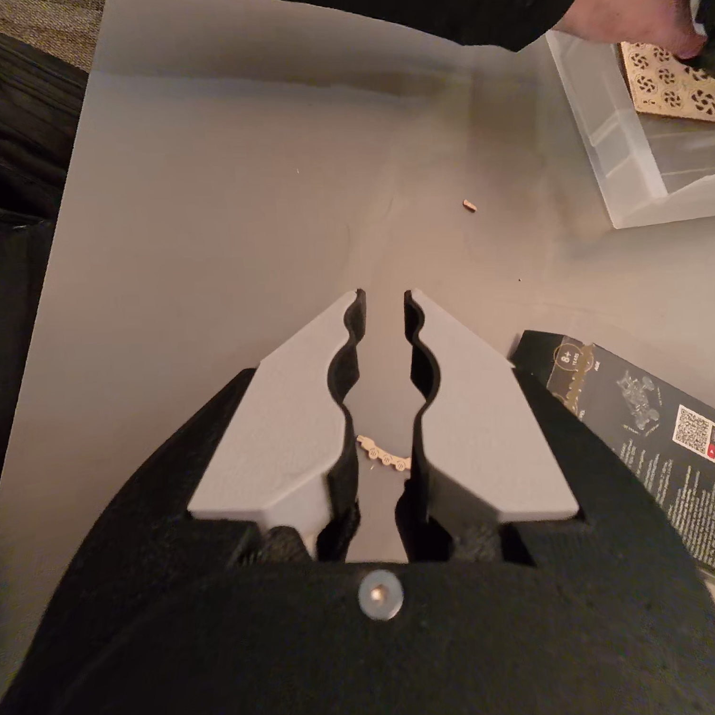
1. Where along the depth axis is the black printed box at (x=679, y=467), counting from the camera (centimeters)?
21.3 centimeters.
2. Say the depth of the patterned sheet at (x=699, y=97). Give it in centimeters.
28.6 centimeters.
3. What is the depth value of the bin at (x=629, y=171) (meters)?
0.226 meters.
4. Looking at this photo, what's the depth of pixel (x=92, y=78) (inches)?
9.6 inches.
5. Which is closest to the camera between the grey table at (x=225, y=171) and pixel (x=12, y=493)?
Pixel (x=12, y=493).
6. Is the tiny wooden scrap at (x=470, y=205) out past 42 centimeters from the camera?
No.
